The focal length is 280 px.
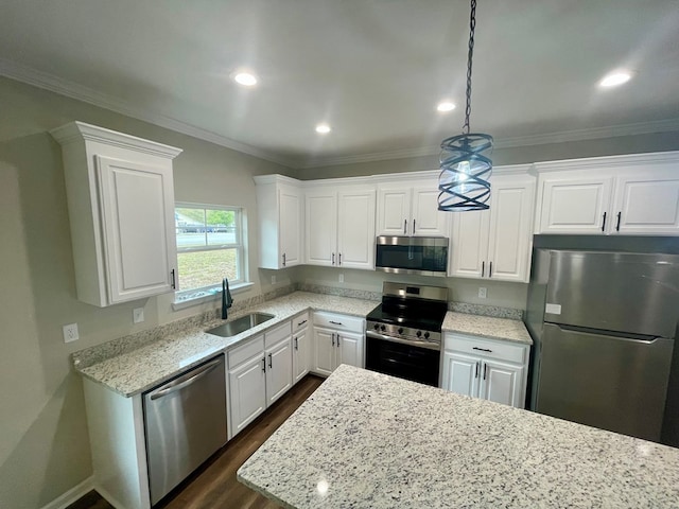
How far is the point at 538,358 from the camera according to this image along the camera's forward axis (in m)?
2.28

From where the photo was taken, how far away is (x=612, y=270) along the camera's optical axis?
2006 millimetres

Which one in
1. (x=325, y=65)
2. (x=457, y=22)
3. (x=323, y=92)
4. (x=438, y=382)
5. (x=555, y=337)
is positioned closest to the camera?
(x=457, y=22)

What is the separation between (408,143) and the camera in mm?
3004

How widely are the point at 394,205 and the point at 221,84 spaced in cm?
196

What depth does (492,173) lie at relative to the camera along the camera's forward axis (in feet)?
8.53

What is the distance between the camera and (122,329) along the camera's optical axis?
2109 mm

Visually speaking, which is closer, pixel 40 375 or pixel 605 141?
pixel 40 375

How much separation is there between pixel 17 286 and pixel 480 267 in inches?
137

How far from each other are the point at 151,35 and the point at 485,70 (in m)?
1.72

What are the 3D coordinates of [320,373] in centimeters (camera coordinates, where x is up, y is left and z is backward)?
(-144, 22, -337)

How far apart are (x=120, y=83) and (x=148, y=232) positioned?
95 cm

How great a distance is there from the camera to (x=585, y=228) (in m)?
2.29

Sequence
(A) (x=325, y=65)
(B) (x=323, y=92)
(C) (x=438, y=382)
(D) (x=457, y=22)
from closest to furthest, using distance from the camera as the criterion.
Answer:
(D) (x=457, y=22) → (A) (x=325, y=65) → (B) (x=323, y=92) → (C) (x=438, y=382)

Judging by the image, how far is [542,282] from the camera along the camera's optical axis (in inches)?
91.4

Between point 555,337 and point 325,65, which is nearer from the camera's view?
point 325,65

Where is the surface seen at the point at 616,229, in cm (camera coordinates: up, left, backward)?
(20, -218, -220)

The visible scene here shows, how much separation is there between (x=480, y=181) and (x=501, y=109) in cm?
138

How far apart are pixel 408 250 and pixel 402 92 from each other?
1.61 m

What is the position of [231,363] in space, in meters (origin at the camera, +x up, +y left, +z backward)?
(-0.89, 0.88, -2.28)

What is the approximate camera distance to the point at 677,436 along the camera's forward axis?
1.95 metres

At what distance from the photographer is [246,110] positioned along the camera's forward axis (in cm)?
217

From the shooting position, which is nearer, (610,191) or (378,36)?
(378,36)
